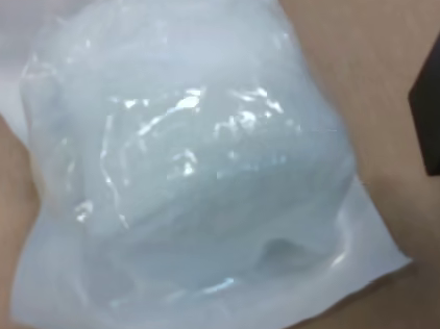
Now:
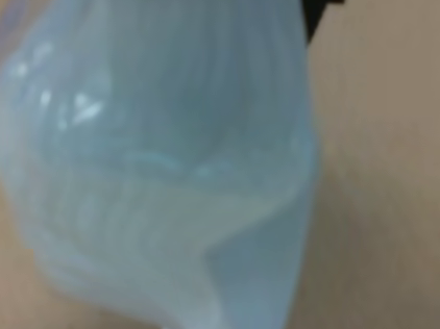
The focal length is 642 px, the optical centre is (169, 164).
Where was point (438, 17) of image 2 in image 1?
out of view
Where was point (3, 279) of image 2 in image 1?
out of view
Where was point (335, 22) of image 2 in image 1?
out of view
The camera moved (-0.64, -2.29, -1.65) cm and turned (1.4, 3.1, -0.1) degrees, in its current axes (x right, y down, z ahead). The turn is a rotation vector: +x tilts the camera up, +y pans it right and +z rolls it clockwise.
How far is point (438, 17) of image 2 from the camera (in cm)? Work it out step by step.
Match in image 1: out of view, so can't triangulate
Depth by eye: about 19.2 cm
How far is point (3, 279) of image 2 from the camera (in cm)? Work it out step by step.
Match in image 1: out of view, so can't triangulate
Depth by eye: about 15.4 cm
